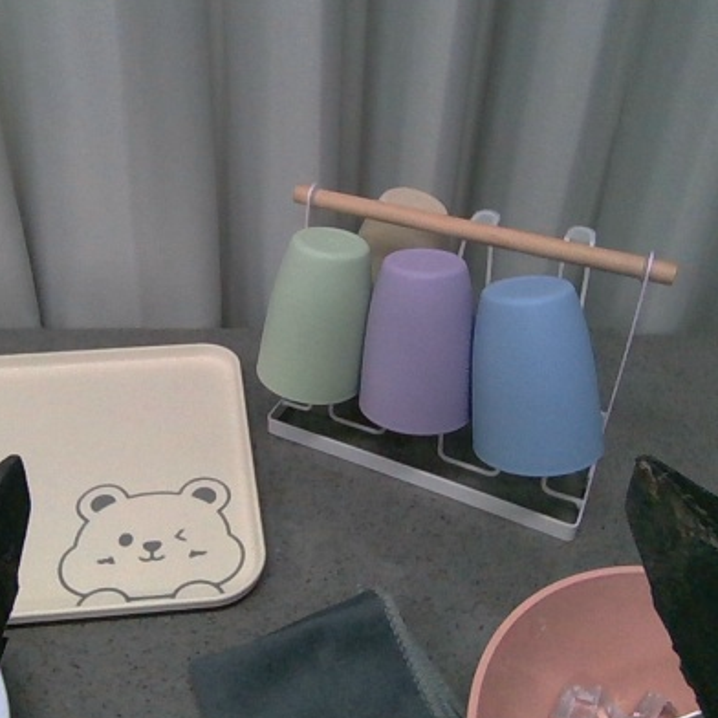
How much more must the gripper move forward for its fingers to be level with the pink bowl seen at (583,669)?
13.3 centimeters
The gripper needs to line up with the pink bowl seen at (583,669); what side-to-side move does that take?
Right 14.5 centimeters
